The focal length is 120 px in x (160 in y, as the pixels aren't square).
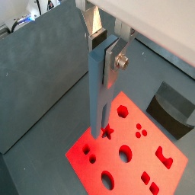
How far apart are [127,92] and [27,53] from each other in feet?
1.155

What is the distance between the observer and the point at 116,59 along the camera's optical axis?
111 millimetres

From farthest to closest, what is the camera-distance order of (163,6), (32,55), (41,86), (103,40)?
(41,86), (32,55), (103,40), (163,6)

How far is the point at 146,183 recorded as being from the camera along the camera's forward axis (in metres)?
0.294

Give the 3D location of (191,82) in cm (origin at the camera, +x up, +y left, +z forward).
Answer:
(4.7, -38.7, 47.4)

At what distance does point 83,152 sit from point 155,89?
0.327 meters

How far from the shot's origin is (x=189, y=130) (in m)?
0.330

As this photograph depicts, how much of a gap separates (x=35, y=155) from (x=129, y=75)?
402 millimetres

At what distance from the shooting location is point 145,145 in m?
0.321

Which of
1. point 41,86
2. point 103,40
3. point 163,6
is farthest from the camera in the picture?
point 41,86

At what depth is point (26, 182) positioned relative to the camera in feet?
1.075

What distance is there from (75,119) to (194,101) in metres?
0.440

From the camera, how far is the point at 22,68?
1.167 feet

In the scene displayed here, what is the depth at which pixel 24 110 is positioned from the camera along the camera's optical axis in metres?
0.370

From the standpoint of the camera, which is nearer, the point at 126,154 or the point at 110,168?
the point at 110,168

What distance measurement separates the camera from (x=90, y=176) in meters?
0.290

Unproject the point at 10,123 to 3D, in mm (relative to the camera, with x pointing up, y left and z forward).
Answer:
(-57, 252, 350)

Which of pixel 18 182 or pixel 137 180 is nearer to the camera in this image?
pixel 137 180

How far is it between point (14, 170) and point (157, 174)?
1.280 feet

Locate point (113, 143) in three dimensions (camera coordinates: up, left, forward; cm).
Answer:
(-9.2, -4.9, 32.4)

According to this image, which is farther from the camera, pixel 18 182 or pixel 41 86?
pixel 41 86

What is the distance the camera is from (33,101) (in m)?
0.382

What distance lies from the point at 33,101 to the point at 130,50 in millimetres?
436
